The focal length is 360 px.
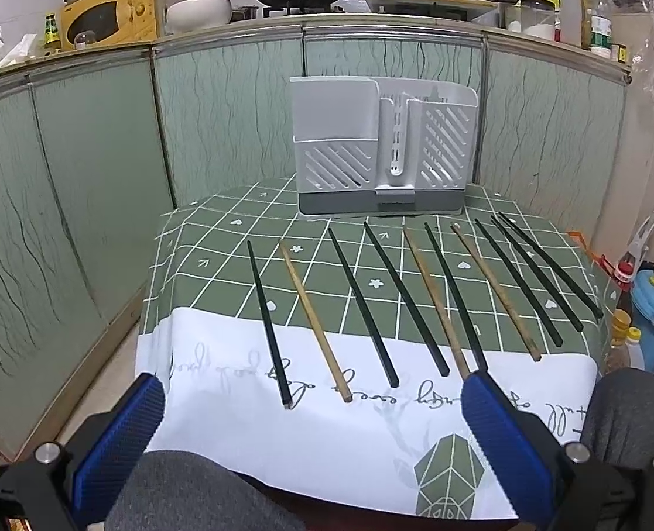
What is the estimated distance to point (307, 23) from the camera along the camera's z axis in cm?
75.1

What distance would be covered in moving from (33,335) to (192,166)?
67.2 cm

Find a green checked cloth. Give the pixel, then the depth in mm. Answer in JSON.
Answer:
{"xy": [217, 245], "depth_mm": 424}

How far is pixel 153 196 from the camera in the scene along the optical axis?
983 mm

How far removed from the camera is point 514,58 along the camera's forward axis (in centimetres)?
68.8

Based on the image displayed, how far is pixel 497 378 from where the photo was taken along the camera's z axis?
0.847 ft

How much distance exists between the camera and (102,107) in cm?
69.6

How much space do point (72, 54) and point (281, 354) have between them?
0.81m

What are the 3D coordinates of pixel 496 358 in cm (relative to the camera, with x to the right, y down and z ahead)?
(14.7, 7.8, 27.8)

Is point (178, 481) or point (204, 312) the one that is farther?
point (204, 312)

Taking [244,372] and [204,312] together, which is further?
[204,312]

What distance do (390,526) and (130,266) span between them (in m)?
0.91

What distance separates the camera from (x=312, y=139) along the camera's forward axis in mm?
440

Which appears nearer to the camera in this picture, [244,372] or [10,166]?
[244,372]

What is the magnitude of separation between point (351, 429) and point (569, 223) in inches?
38.86

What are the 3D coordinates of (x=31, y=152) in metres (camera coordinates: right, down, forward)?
(-0.584, -0.235, 0.511)

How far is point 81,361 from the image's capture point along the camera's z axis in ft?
2.31

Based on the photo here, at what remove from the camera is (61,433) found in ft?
2.02
